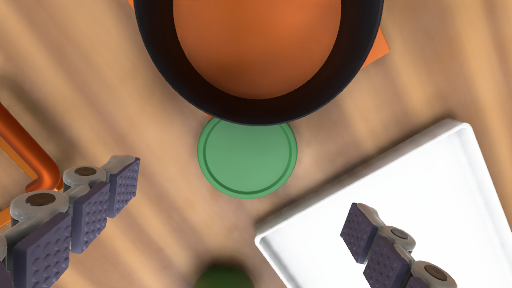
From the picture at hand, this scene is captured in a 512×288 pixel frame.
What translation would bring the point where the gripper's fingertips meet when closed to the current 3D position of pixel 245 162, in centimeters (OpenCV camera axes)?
(-0.3, -1.4, 8.0)

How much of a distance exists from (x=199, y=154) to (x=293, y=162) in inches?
3.12

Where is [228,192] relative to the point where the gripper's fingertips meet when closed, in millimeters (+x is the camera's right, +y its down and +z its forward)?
(-18, 12, 85)

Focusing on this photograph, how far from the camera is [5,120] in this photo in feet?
0.60

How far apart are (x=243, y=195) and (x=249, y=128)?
6.0 centimetres

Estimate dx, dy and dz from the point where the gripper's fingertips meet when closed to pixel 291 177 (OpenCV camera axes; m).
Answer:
(0.038, 0.000, 0.093)

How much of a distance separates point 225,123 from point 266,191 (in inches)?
2.73

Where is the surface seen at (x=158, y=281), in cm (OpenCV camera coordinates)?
(-9.8, 13.8, 26.7)

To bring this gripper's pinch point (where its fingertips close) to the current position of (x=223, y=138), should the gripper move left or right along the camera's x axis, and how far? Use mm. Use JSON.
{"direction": "left", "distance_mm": 21}

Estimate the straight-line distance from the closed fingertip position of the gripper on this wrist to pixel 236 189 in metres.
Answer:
0.09

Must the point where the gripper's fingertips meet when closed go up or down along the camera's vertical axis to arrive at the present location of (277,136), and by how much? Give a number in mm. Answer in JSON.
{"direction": "up", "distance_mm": 36}

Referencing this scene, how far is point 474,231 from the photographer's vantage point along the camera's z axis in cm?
25.8

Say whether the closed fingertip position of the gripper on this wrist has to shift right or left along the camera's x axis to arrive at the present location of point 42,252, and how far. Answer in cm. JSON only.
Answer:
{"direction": "left", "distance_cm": 5.5}

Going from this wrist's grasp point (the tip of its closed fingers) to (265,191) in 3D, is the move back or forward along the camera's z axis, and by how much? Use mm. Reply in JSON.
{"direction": "forward", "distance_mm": 86}

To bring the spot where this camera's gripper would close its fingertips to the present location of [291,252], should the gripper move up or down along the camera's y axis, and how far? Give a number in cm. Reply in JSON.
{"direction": "down", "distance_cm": 7.5}

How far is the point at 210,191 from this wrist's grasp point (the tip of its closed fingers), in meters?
0.10

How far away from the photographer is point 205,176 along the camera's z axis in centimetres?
22.7

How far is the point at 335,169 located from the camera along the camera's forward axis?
23.9 centimetres

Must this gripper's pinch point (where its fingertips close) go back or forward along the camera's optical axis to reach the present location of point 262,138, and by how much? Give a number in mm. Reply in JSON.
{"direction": "forward", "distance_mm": 74}

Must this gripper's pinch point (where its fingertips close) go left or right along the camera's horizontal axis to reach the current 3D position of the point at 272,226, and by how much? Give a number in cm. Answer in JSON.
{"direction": "right", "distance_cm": 2.0}
